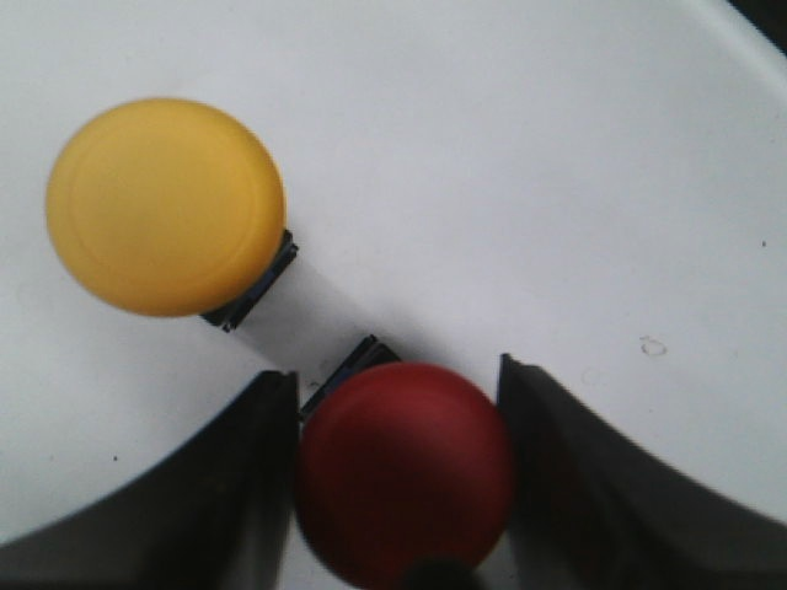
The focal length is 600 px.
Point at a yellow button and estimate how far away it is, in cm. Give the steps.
Pixel: (165, 208)
Edge pixels: (100, 299), (241, 125)
Apparent span = √((241 − 100)² + (299 − 125)²) = 224 px
Physical span ≈ 3.8 cm
Depth = focal length × physical span / apparent span = 600 × 3.8 / 224 = 10.2 cm
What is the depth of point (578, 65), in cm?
20.4
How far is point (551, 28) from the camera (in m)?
0.20
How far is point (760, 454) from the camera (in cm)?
20.0
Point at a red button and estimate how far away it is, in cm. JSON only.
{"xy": [407, 473], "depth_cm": 10.1}
